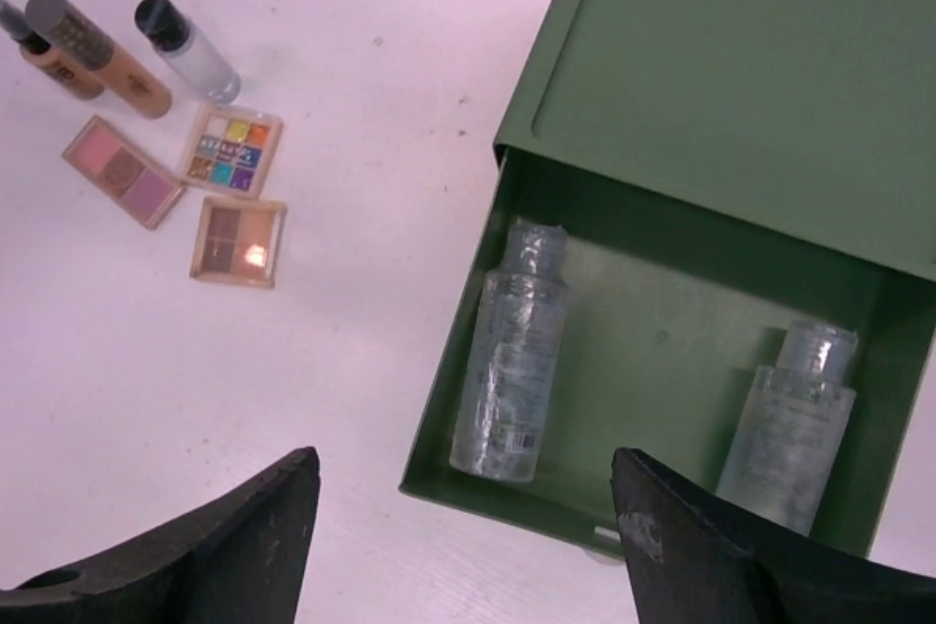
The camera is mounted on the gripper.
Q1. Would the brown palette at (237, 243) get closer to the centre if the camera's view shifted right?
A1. No.

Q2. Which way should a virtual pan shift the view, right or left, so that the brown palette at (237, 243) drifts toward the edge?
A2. Right.

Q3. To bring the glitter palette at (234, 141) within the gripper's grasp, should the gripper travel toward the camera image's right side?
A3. No.

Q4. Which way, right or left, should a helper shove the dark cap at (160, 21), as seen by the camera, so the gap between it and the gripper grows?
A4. Left.

